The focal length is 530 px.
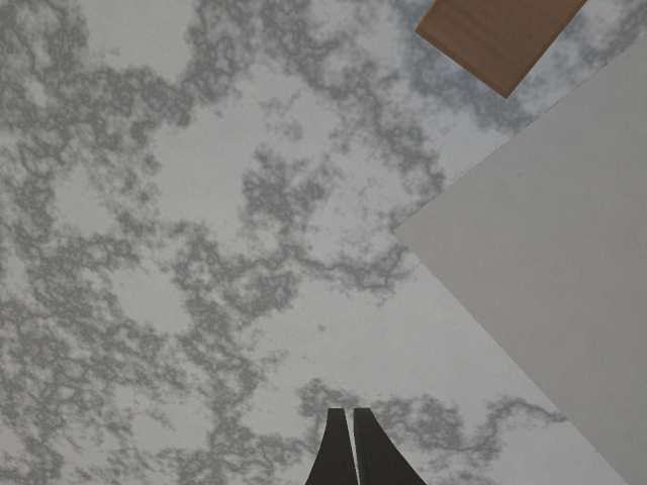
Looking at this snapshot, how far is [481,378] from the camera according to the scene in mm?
192

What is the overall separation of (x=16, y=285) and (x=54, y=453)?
90mm

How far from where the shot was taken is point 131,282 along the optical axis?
0.200 meters

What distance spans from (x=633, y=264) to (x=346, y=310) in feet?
0.309

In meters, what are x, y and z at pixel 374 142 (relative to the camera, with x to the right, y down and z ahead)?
(0.016, -0.031, 0.163)

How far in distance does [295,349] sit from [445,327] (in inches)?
2.22

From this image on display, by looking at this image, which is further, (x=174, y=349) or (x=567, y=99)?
(x=174, y=349)

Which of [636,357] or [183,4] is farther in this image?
[636,357]

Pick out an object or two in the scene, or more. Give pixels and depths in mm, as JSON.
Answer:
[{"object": "cube", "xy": [496, 35], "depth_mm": 121}]

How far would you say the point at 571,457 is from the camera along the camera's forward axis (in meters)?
0.199

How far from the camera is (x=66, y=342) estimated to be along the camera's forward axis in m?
0.218

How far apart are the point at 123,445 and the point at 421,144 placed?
187 mm

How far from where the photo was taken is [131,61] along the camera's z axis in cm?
16.5

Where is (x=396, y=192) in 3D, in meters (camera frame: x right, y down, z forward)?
(0.024, -0.016, 0.169)

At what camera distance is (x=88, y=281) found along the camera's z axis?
20.3 centimetres

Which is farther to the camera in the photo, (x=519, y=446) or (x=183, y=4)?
(x=519, y=446)

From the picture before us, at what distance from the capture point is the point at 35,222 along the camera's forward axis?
0.644ft

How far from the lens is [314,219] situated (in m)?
0.177
